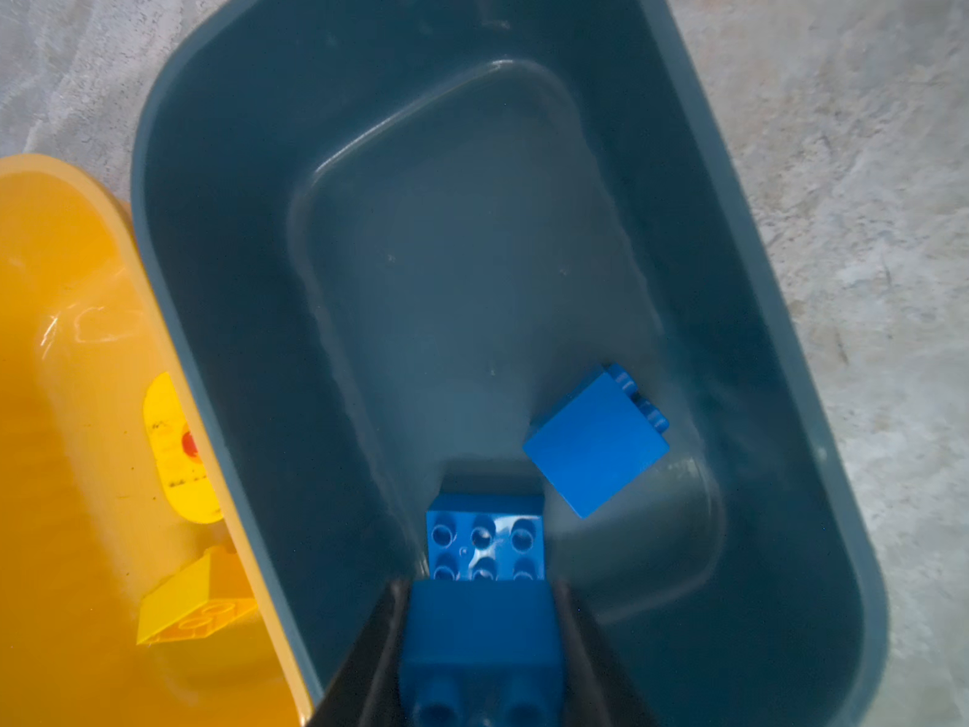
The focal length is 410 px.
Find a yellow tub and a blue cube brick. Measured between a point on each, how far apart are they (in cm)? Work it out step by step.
Yellow tub: pixel (56, 535), depth ≈ 21.0 cm
Blue cube brick: pixel (596, 443), depth ≈ 14.0 cm
Offset across the image ≈ 26.2 cm
Depth offset = 21.0 - 14.0 = 7.0 cm
Straight-line distance = √(offset across the image² + depth offset²) = √(26.2² + 7.0²) = 27.1 cm
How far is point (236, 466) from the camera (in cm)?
13.3
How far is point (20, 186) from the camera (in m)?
0.147
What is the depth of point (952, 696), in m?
0.155
